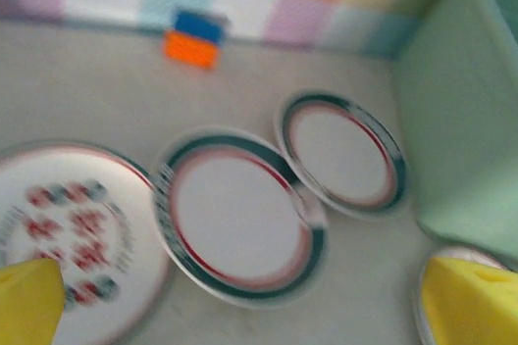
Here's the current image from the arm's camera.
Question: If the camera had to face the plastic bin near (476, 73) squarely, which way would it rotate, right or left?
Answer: right

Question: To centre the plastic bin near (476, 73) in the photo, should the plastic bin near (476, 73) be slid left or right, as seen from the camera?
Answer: left

